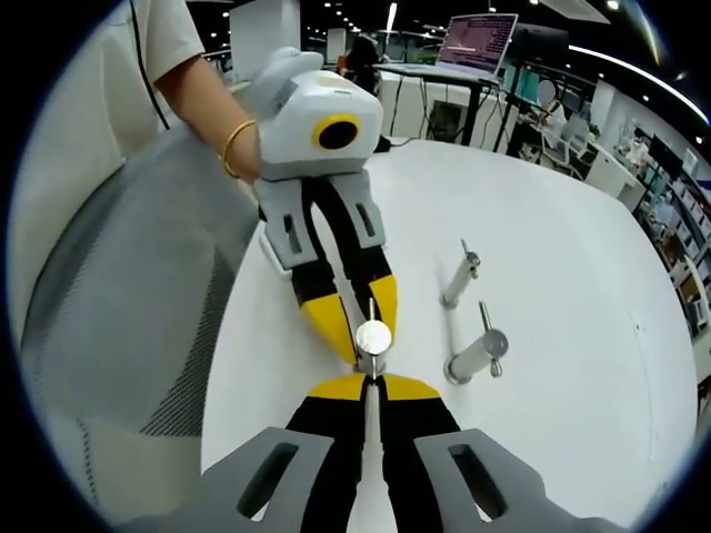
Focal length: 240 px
[INFO] camera range to the point at (192, 349): 6.9 inches
[INFO] camera range to the point at (431, 342): 7.4 inches
[INFO] camera range to the point at (449, 148): 17.7 inches
[INFO] camera range to the point at (448, 349): 7.3 inches
[INFO] camera range to the point at (362, 260): 6.1 inches
